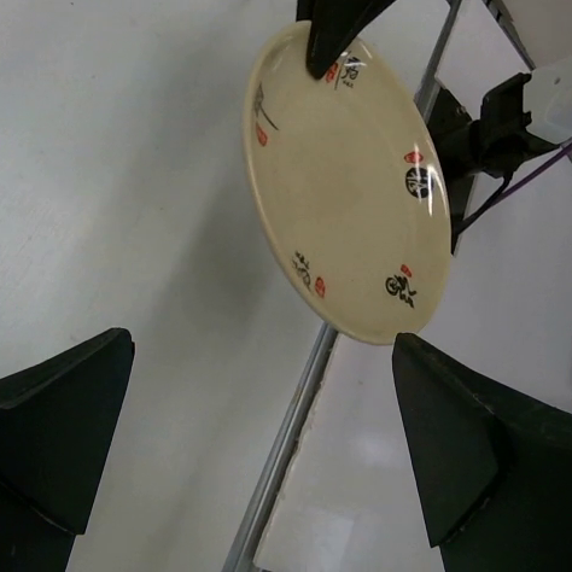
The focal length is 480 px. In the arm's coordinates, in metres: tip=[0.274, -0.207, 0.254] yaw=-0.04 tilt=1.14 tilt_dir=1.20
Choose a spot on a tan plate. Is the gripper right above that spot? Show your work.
Tan plate: pixel (346, 179)
Where the gripper would land: (81, 349)
Error right in the image: about 0.078 m
Error up in the image: about 0.083 m
Image right, in the arm's axes = (cos(yaw), sin(yaw)) = (cos(-0.04), sin(-0.04)) = (0.999, -0.040)
Image up, in the arm's axes = (-sin(yaw), cos(yaw)) = (0.040, 0.999)
Move = error right * image right + error up * image up = 0.078 * (0.999, -0.040) + 0.083 * (0.040, 0.999) = (0.081, 0.080) m
Goal = tip + move = (0.274, -0.207) + (0.081, 0.080) = (0.355, -0.127) m
Length of the move = sqrt(0.081^2 + 0.080^2) = 0.114 m
Lined up (within 0.02 m)? 0.114 >= 0.02, so no
